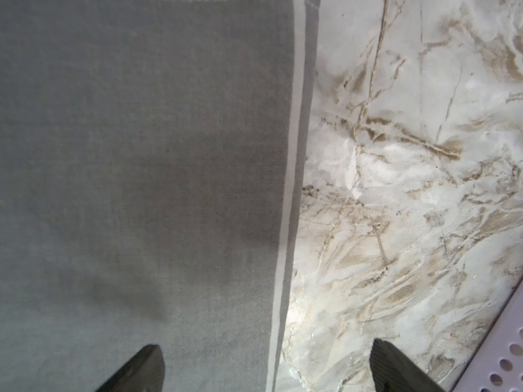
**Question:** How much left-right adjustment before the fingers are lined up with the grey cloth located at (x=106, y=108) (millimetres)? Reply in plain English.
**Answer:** Just about 55 millimeters to the left.

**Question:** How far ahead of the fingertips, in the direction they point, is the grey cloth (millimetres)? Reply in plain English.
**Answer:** Approximately 26 millimeters.

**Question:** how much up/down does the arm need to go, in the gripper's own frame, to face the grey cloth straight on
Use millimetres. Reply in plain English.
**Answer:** It's 80 millimeters up.

